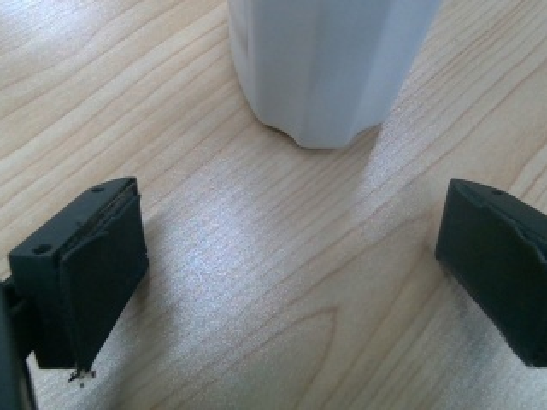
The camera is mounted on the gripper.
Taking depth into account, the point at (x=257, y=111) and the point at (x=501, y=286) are eight centimetres apart.
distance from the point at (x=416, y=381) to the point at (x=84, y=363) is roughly eight centimetres
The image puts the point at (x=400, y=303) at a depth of ten centimetres.
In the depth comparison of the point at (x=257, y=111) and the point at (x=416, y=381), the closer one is the point at (x=416, y=381).
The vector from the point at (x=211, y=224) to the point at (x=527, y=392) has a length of nine centimetres.
